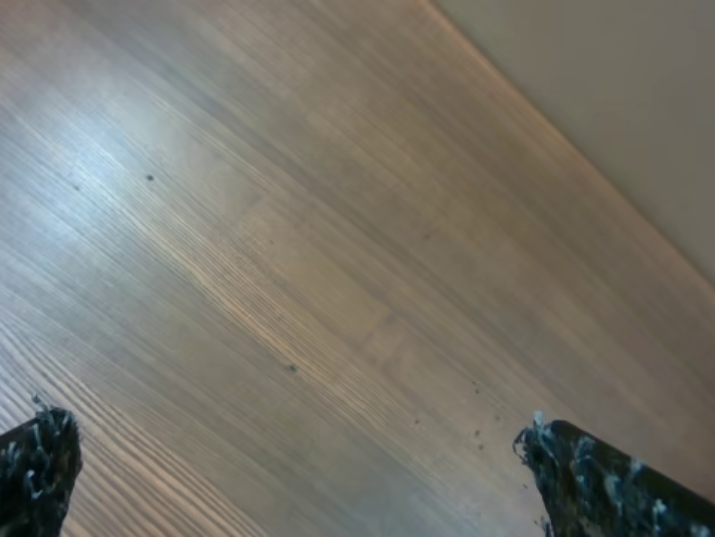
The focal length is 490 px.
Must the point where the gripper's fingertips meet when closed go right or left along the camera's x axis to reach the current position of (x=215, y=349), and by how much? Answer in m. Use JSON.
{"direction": "left", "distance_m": 0.117}

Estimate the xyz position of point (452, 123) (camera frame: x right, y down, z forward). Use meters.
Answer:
(0.097, -0.151, 0.513)

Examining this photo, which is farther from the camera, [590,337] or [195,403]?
[590,337]

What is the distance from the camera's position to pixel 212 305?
1.383 ft

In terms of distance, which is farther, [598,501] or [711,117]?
[711,117]

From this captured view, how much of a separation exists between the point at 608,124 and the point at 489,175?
127 millimetres

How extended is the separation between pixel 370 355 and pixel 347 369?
25 millimetres

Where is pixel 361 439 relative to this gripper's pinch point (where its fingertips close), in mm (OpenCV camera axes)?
(12, 125, 355)

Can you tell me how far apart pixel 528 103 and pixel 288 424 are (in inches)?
16.55

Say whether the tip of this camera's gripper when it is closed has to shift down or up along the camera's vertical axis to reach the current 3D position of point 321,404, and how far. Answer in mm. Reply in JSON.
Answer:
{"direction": "down", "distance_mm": 91}

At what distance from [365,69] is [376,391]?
0.319 metres

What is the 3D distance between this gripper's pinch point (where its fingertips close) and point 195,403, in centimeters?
35.1

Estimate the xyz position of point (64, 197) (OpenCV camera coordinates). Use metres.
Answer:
(-0.252, -0.061, 0.393)

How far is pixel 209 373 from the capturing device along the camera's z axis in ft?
1.361

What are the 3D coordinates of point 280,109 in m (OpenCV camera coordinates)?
(-0.075, -0.152, 0.459)

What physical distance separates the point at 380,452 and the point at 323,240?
205 mm

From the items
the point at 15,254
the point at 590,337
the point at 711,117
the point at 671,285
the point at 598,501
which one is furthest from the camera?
the point at 671,285

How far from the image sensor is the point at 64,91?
40.2cm

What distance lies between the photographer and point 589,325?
537 mm

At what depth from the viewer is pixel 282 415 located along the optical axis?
430 millimetres

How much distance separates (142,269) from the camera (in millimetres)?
407

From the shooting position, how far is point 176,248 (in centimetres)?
41.7

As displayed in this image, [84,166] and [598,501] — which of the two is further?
[84,166]

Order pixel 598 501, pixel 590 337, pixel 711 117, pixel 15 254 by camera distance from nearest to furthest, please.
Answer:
pixel 598 501 < pixel 15 254 < pixel 711 117 < pixel 590 337

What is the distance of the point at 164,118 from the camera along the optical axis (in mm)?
425

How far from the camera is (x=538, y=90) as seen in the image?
52.9 cm

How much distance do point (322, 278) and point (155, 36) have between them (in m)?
0.272
